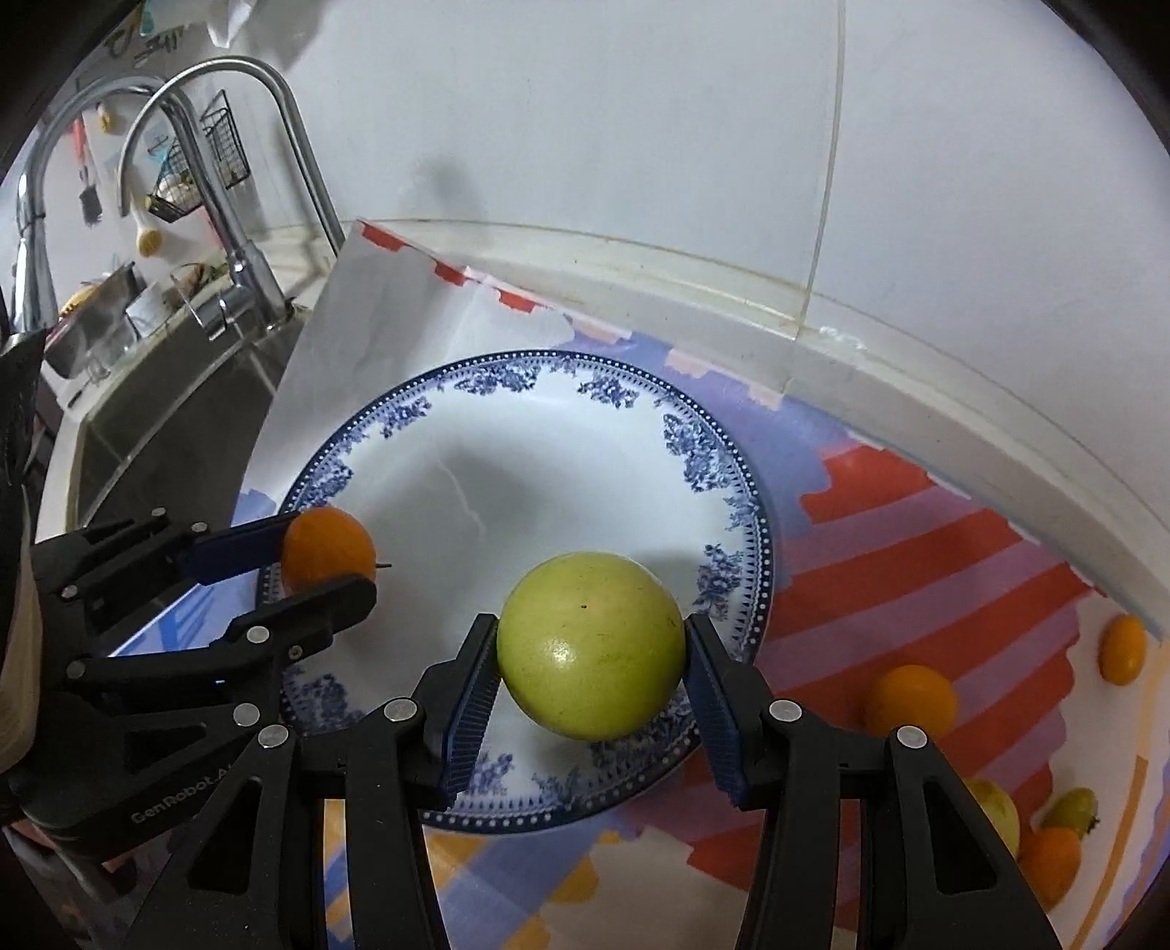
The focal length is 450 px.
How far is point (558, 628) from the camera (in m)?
0.096
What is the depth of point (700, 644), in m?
0.099
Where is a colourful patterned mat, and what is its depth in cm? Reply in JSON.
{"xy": [915, 526], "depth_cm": 16.2}
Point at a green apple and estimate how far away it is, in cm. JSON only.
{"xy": [592, 643], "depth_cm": 9.3}
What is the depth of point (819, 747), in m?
0.062
